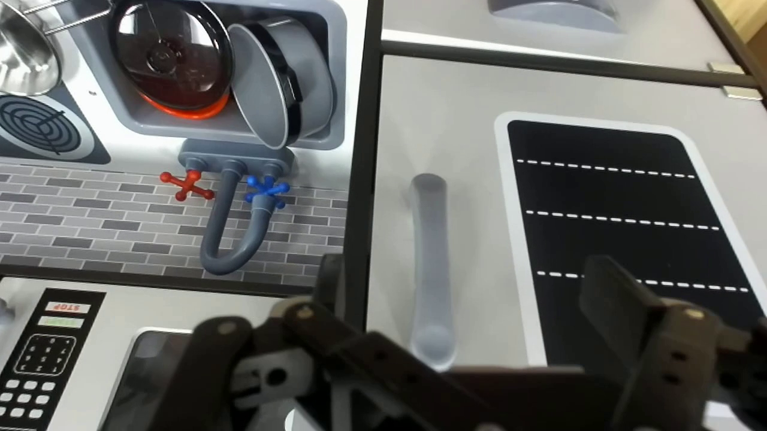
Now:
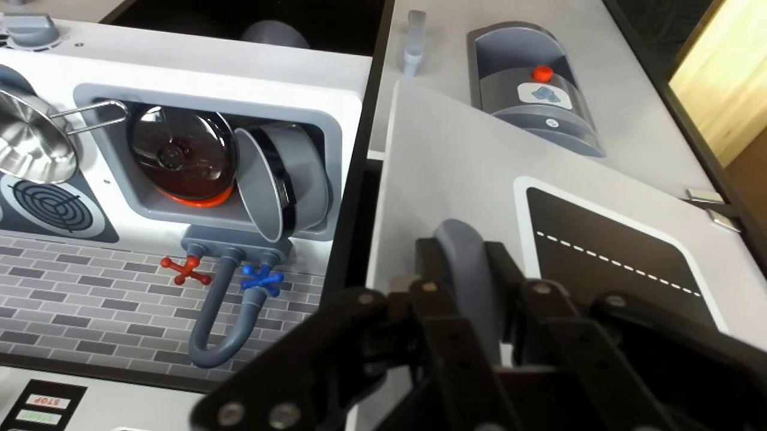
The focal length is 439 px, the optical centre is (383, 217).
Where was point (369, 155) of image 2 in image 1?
[383, 36]
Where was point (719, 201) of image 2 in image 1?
[739, 73]
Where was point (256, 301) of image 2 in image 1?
[266, 207]
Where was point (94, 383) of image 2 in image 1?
[112, 288]
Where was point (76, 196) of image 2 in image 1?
[61, 112]
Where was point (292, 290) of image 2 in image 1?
[295, 203]
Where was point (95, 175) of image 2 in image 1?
[79, 85]
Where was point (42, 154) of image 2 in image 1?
[19, 63]
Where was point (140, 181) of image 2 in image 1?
[129, 90]
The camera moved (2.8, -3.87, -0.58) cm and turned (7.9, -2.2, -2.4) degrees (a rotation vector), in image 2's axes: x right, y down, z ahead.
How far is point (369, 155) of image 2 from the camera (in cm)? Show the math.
Same point in image 1: (383, 36)
Lens distortion: small
Corrected for the turn = (383, 36) rotated by (-7.9, 2.2, 2.4) degrees = (406, 104)
Parallax in y = 104 - 155 = -51 px
Pixels from centre = 104 - 217 = -113 px
Depth = (focal length · move down - pixels from centre · move ahead) / parallax = (439 · (-3.87) - (-113) · (-0.58)) / (-51) = (-1698.93 - 65.54) / (-51) = -1764.47 / (-51) = 34.6 cm
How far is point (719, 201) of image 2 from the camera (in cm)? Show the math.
Same point in image 1: (739, 73)
Lens distortion: small
Corrected for the turn = (739, 73) rotated by (-7.9, 2.2, 2.4) degrees = (760, 149)
Parallax in y = 149 - 201 = -52 px
Pixels from centre = 149 - 217 = -68 px
Depth = (focal length · move down - pixels from centre · move ahead) / parallax = (439 · (-3.87) - (-68) · (-0.58)) / (-52) = (-1698.93 - 39.44) / (-52) = -1738.37 / (-52) = 33.4 cm
